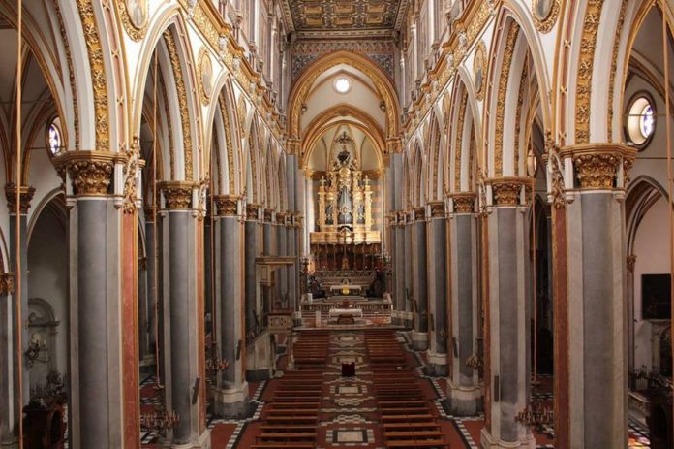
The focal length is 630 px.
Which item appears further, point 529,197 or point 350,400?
point 350,400

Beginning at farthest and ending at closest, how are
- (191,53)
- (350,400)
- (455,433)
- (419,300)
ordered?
(419,300), (350,400), (455,433), (191,53)

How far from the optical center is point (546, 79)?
942 cm

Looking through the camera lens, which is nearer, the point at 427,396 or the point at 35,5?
the point at 35,5

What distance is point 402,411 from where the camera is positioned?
16.0 metres

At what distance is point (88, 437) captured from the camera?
28.2 feet

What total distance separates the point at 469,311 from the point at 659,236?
6964 millimetres

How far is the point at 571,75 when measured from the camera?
8.62 meters

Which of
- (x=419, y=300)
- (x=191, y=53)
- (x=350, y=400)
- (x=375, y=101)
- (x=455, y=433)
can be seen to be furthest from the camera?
(x=375, y=101)

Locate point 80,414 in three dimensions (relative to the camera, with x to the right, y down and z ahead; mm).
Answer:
(-3504, 2597, 8625)

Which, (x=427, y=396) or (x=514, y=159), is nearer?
(x=514, y=159)

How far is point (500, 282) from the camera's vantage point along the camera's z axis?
13.0 m

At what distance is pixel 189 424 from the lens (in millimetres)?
12789

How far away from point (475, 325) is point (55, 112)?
1189 centimetres

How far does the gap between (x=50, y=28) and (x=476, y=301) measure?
12216mm

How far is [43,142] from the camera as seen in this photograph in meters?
15.8

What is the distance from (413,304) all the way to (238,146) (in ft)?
43.9

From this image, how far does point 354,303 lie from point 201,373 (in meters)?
22.8

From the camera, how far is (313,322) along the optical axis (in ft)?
108

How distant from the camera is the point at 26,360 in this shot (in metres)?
16.0

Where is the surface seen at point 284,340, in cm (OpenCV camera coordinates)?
(-232, 511, 2773)

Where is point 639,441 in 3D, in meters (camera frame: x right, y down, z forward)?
(7.15, 5.13, 14.90)

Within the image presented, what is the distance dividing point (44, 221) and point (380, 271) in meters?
26.8
